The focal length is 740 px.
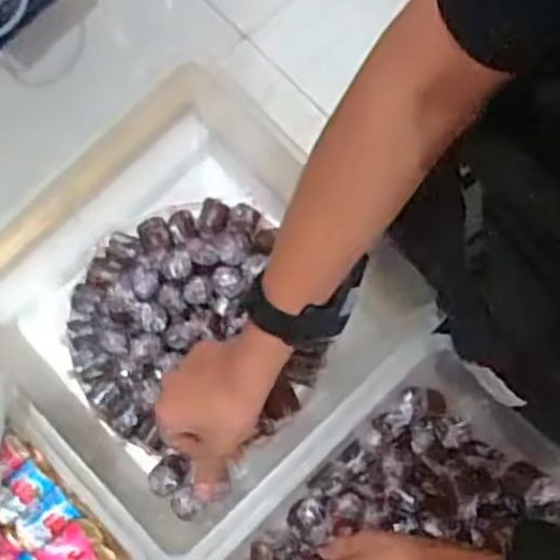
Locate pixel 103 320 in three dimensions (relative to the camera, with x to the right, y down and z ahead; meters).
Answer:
(-0.159, 0.038, 0.647)

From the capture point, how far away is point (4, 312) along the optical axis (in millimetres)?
644

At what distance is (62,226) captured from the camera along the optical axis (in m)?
0.67

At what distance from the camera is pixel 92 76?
1.48 meters

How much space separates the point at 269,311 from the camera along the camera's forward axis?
470 mm

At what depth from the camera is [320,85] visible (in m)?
1.35

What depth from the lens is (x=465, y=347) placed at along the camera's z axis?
1.604 feet

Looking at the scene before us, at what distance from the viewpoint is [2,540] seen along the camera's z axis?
497 millimetres

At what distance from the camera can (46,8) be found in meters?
1.35

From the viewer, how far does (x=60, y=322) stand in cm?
65.9
